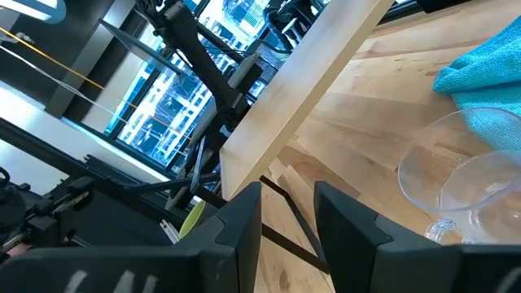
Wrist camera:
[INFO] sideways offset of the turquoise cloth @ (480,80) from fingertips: Right: 7.7 inches.
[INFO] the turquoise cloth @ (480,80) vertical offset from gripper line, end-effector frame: Up: 1.1 inches.
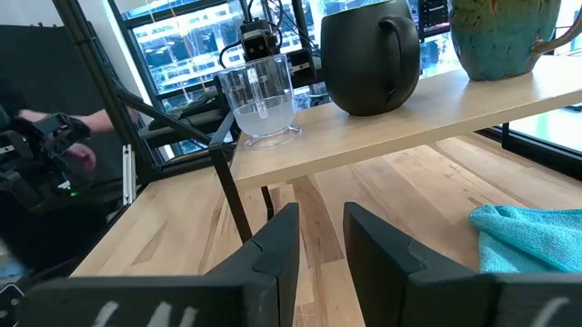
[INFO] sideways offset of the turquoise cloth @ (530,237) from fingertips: Right: 8.1 inches.
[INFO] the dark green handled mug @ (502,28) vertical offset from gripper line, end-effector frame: Up: 3.2 inches.
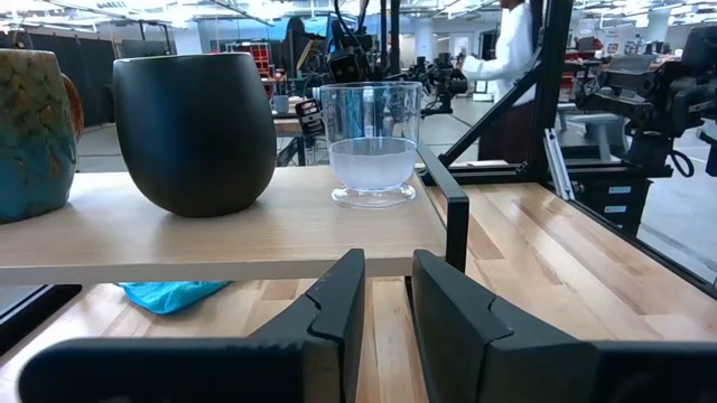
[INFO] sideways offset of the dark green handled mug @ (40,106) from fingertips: Left: 9.0 inches.
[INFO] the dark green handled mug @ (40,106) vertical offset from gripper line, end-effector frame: Up: 1.4 inches.
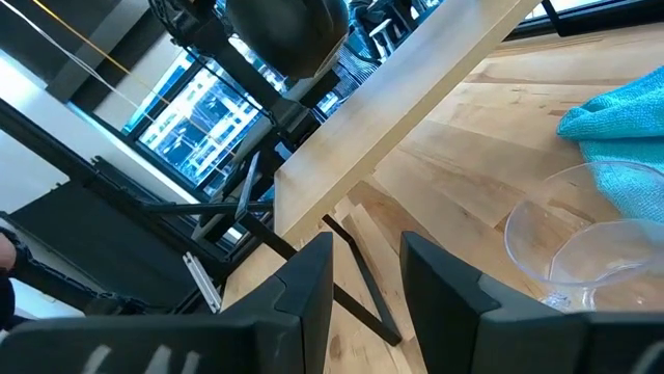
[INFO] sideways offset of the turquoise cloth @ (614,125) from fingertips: Right: 7.9 inches.
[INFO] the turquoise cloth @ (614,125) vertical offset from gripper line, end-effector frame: Up: 0.4 inches.
